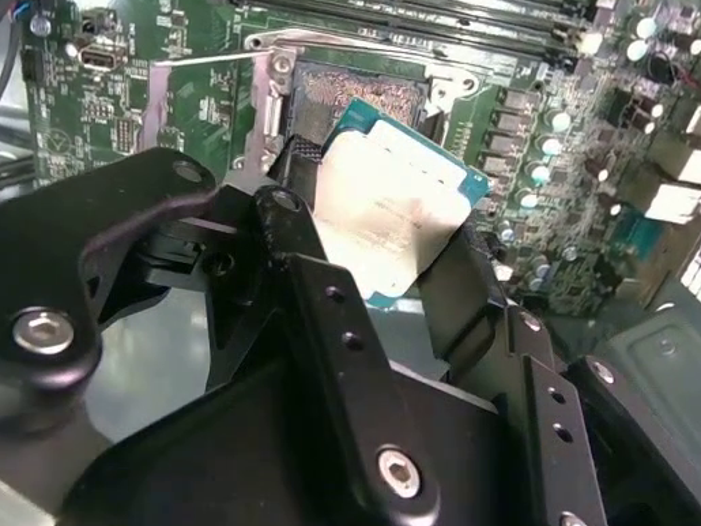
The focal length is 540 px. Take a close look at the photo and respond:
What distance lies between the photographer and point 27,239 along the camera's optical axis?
0.241ft

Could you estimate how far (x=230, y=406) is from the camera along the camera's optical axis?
7.2 centimetres

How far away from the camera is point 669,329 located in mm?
244

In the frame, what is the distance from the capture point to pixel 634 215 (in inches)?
10.85

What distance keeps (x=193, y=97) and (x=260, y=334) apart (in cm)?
17.2

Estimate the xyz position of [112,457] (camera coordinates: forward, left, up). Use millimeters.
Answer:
(62, 27, -22)

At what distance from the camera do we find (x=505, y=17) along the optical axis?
8.70 inches

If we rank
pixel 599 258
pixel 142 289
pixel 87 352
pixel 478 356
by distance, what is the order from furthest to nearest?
1. pixel 599 258
2. pixel 478 356
3. pixel 142 289
4. pixel 87 352

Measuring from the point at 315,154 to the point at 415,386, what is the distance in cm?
7.4

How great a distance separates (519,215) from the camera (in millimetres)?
277

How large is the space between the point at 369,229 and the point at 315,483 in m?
0.09

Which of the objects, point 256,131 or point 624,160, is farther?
point 624,160

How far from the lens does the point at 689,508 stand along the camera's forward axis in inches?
3.57

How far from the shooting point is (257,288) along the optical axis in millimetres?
102

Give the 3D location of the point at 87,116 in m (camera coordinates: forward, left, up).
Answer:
(0.237, 0.118, 0.066)

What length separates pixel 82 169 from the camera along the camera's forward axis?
25.0 centimetres

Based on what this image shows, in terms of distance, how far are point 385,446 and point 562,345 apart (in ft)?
0.82

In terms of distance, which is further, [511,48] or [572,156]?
[572,156]

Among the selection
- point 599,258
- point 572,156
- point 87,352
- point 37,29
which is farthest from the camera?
point 599,258

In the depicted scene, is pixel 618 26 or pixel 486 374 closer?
pixel 486 374

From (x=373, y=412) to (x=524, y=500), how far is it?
0.03 meters

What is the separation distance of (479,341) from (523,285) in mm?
187

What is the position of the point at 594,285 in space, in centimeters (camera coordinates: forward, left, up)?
(30.4, -13.7, -1.2)
